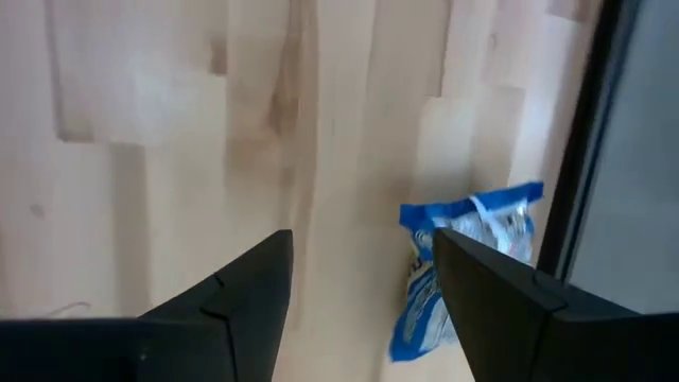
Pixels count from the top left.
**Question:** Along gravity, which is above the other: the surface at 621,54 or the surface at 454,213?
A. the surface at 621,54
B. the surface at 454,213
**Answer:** B. the surface at 454,213

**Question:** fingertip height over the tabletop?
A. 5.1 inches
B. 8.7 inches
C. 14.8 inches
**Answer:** A. 5.1 inches

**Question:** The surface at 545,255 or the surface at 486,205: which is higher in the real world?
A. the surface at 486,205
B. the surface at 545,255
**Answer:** A. the surface at 486,205

